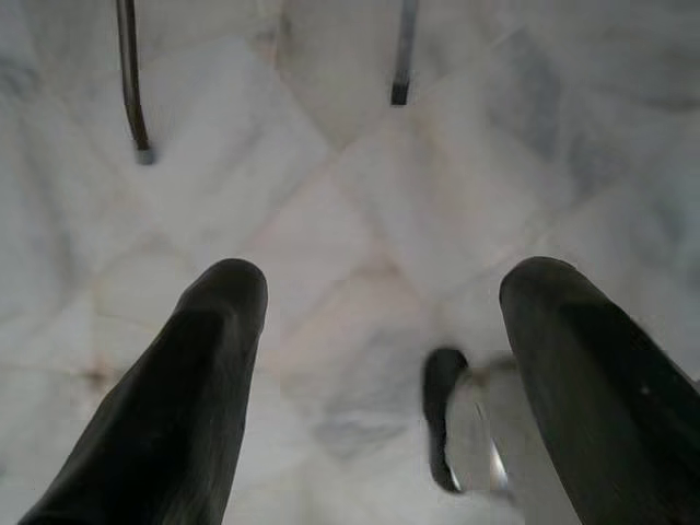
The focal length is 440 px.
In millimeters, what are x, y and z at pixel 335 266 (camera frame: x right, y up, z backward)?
(-26, 1, -637)

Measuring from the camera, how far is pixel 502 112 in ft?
2.075

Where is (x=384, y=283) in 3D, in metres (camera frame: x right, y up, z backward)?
(0.045, -0.024, -0.633)

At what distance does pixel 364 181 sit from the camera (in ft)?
2.095

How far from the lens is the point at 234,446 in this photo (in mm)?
82

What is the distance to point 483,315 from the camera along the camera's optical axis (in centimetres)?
62.6

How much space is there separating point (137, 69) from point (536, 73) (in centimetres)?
57.5

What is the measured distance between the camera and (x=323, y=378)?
24.83 inches

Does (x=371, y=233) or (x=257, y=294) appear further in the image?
(x=371, y=233)

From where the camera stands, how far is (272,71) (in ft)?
2.129

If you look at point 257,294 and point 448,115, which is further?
point 448,115

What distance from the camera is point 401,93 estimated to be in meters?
0.631

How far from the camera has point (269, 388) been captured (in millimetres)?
635

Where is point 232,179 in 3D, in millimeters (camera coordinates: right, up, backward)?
(-179, 129, -649)

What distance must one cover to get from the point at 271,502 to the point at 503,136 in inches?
24.52

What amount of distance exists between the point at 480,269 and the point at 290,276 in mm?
273

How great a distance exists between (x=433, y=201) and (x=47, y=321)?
1.997 ft

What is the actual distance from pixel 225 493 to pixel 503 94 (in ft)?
2.196

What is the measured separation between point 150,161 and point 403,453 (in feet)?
1.849

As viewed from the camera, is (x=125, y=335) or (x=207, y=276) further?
(x=125, y=335)

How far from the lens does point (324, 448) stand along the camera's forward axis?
2.057 ft
